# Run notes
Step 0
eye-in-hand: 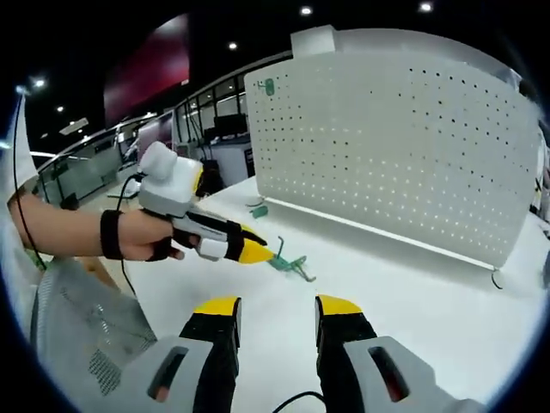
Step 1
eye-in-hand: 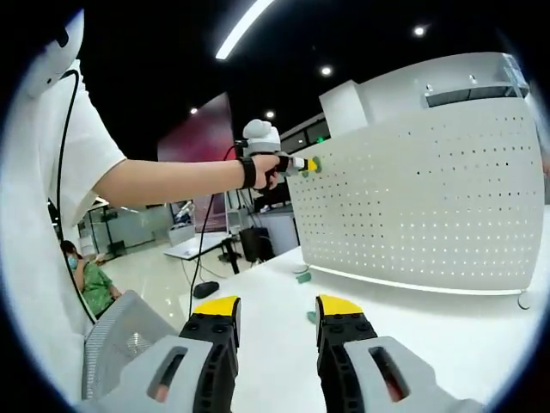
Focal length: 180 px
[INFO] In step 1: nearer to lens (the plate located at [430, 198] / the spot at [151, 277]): plate located at [430, 198]
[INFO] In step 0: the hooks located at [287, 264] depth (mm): 298
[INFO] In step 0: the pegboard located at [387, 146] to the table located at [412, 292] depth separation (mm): 61
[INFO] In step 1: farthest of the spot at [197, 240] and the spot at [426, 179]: spot at [197, 240]
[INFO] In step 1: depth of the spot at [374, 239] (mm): 379
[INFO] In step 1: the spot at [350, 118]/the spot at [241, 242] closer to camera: spot at [350, 118]
